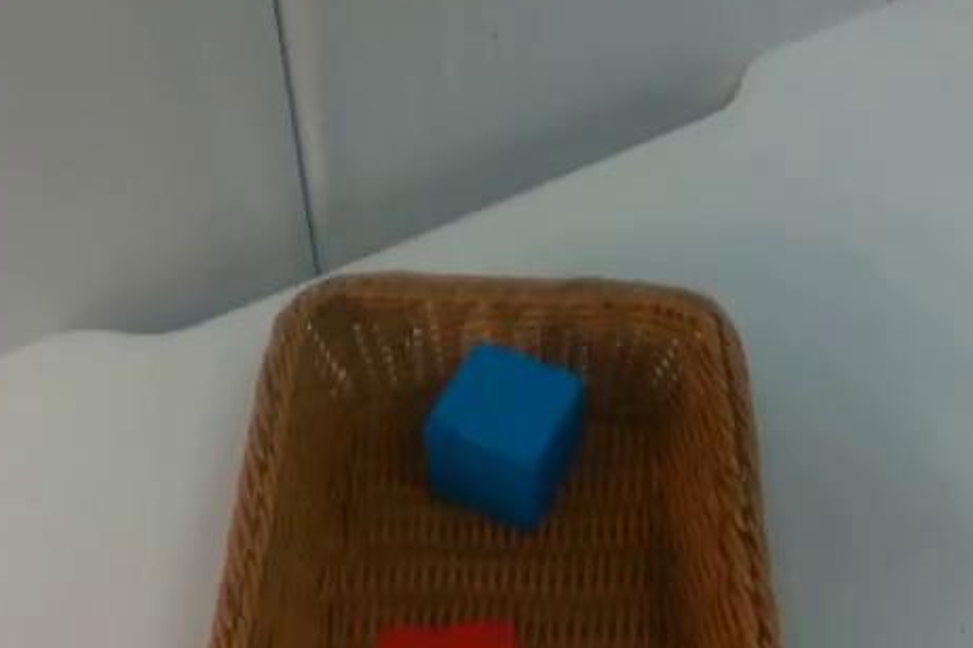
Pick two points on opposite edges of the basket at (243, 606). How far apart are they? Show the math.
Actual size: about 19.4 cm
Opposite edges: (220, 597), (771, 597)
Size in pixels = 771 - 220 = 551 px
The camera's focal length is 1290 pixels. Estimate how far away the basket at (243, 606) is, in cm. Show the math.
Distance = focal length * actual size / size in pixels = 1290 * 19.4 / 551 = 45.4 cm
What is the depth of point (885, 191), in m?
0.70
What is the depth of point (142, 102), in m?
0.56
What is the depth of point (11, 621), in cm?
52.0
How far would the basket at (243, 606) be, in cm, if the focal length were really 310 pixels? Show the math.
Distance = focal length * actual size / size in pixels = 310 * 19.4 / 551 = 10.9 cm
